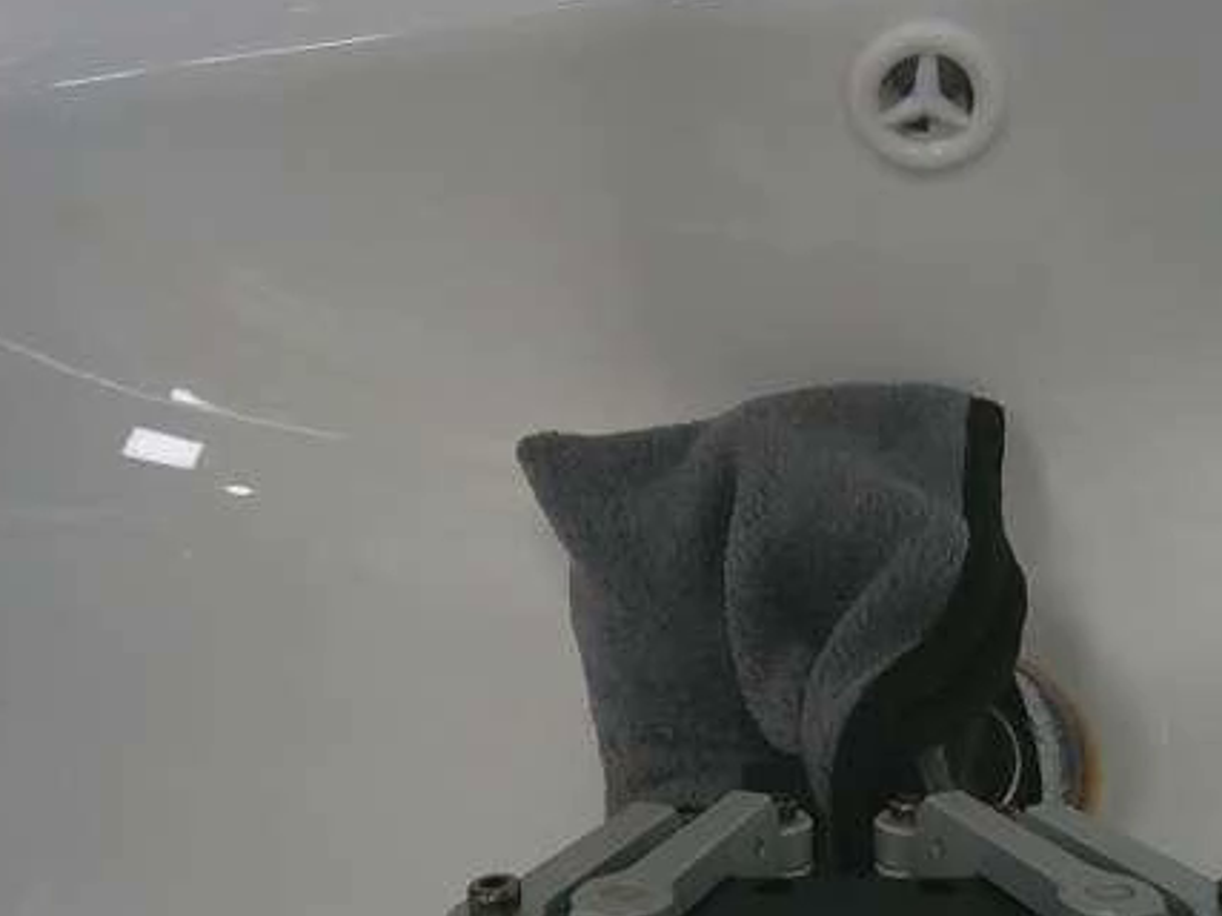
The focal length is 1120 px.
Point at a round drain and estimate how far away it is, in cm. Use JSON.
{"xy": [922, 84], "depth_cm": 19.9}
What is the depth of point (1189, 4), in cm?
18.4
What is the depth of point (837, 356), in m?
0.23
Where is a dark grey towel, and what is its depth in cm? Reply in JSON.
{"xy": [797, 579], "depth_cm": 18.5}
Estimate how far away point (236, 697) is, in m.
0.27
